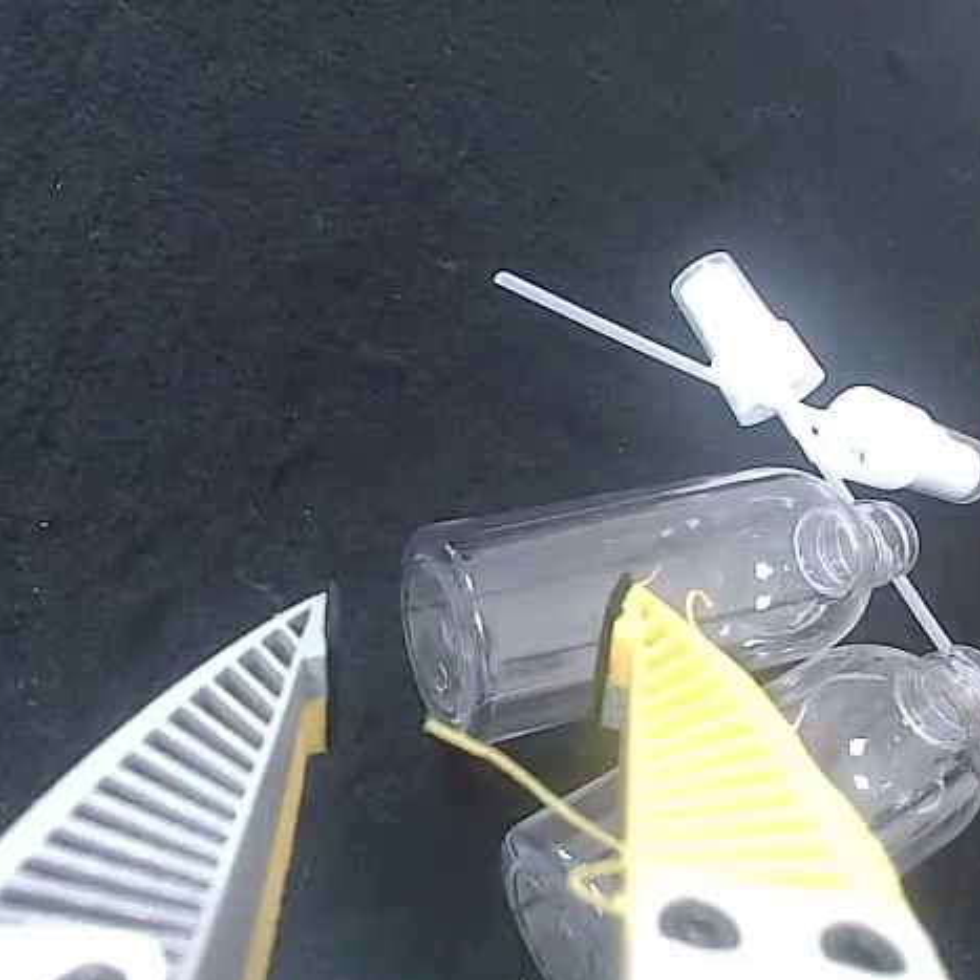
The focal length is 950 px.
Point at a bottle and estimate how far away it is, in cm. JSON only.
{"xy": [506, 592], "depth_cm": 16.7}
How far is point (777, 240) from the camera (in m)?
0.28
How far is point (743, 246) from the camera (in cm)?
27.7
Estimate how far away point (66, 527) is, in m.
0.19
